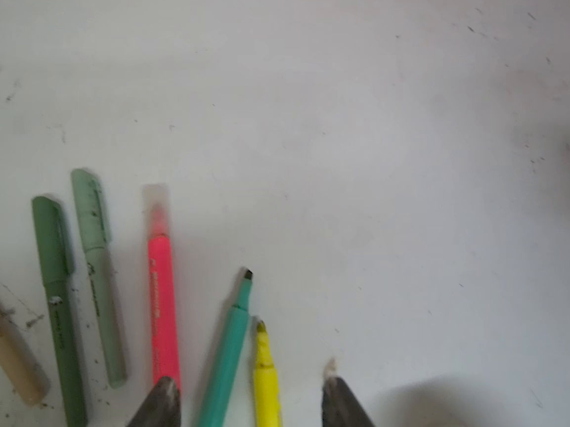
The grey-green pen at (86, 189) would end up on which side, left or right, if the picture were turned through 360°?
left
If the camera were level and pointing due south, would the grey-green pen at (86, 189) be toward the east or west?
east
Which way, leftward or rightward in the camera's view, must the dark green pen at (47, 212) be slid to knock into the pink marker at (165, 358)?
rightward
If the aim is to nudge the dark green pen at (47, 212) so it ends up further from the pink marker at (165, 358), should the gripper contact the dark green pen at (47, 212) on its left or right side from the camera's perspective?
right
